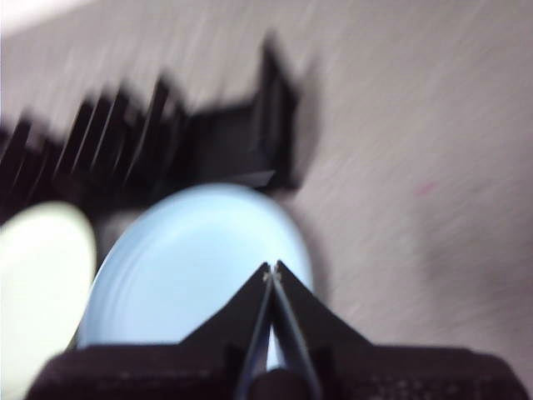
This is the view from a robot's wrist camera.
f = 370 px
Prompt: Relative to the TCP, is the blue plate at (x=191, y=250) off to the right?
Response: No

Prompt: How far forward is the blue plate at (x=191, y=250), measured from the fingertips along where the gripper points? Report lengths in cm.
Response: 18.8 centimetres

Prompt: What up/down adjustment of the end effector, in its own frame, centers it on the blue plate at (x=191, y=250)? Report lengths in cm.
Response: Down: 9.6 centimetres

